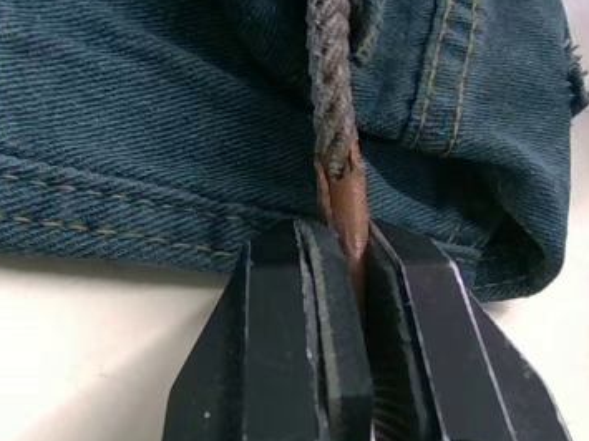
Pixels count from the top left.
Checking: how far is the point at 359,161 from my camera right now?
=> About 8.5 cm from the camera.
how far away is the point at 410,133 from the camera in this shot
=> The point at 410,133 sits about 11.5 cm away.
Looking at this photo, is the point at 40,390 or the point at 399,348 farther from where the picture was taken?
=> Looks like the point at 40,390.
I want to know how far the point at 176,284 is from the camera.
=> Roughly 10.3 cm from the viewpoint.
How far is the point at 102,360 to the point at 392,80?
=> My estimate is 6.9 cm.
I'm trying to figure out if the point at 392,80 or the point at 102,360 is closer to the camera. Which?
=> The point at 102,360 is nearer.
